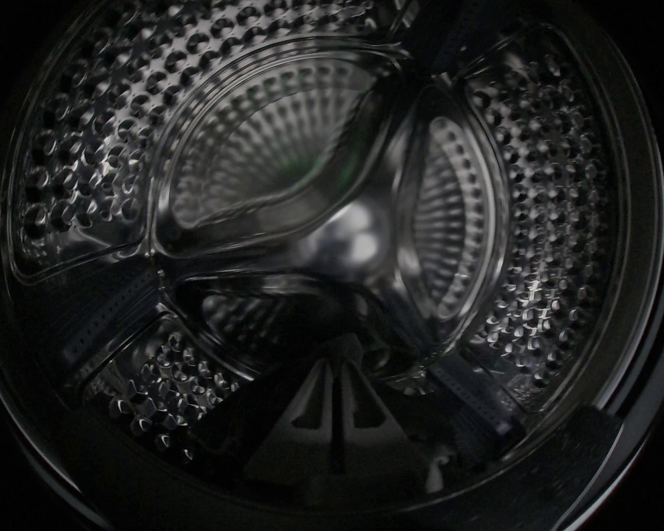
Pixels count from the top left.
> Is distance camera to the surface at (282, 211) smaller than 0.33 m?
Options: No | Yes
Yes
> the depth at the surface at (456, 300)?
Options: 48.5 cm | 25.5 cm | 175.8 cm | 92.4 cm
25.5 cm
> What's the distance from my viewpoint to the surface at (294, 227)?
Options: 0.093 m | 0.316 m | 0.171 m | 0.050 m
0.171 m
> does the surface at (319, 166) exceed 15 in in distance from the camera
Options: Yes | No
No
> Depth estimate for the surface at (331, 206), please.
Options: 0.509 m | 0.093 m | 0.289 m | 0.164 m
0.164 m
